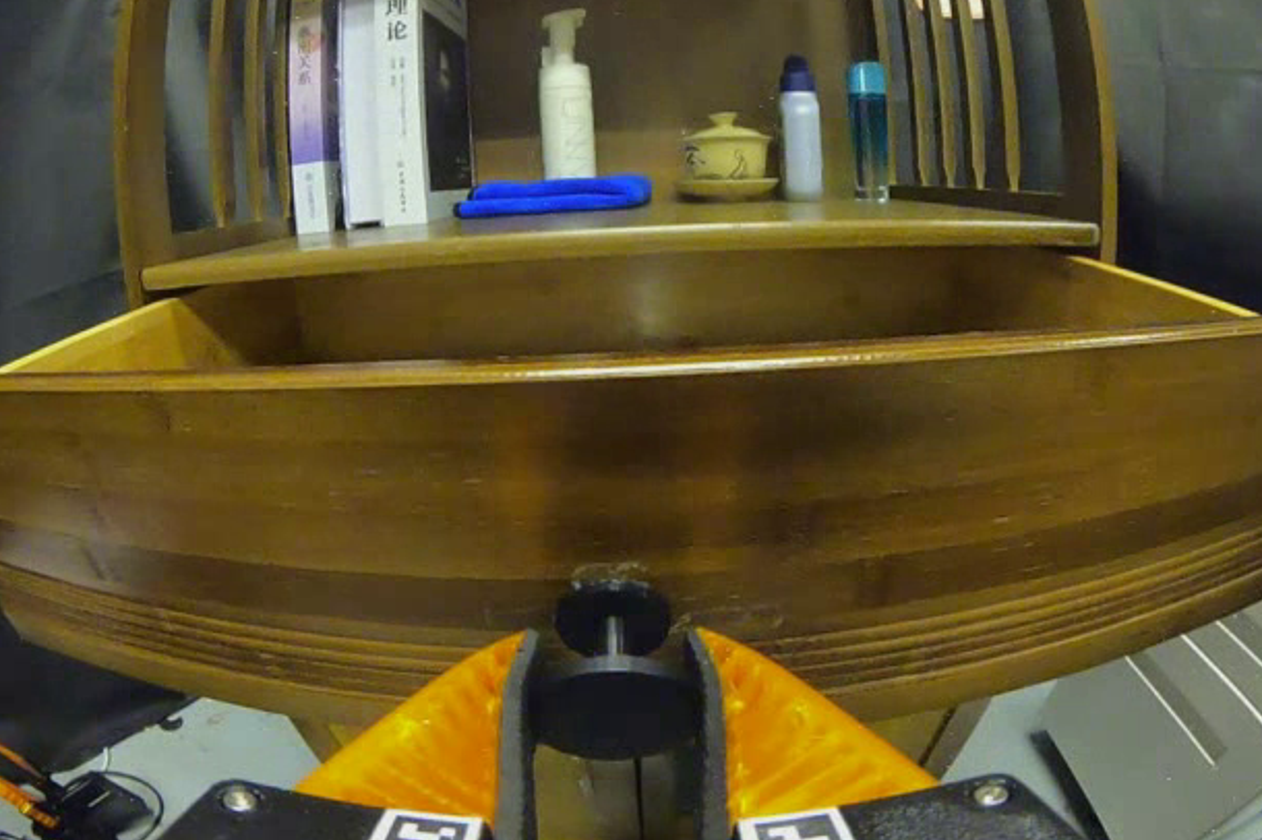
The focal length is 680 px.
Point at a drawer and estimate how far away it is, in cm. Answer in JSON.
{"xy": [948, 460], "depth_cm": 13.8}
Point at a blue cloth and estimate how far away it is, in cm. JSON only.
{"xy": [561, 195], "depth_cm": 49.1}
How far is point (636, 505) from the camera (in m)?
0.14
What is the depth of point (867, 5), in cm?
54.2
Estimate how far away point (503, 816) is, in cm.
7.1
